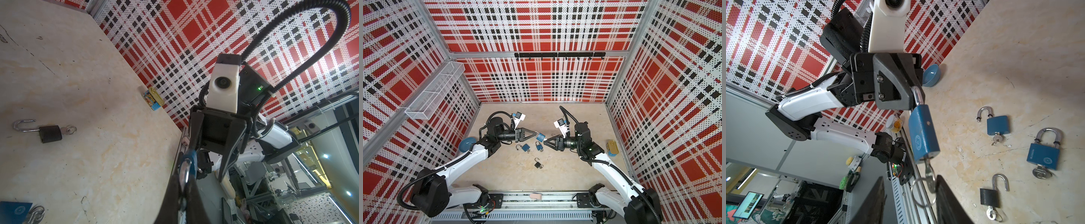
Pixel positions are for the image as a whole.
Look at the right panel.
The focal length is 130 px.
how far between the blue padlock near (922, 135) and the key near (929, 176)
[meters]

roughly 0.026 m

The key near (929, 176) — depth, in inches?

Roughly 3.6 in.

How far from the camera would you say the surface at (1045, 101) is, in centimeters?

I'd estimate 27.1 cm.

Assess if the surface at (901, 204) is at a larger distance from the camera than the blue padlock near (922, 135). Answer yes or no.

yes

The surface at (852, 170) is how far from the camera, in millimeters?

The surface at (852, 170) sits about 839 mm away.

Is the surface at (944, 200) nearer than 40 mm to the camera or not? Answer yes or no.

no

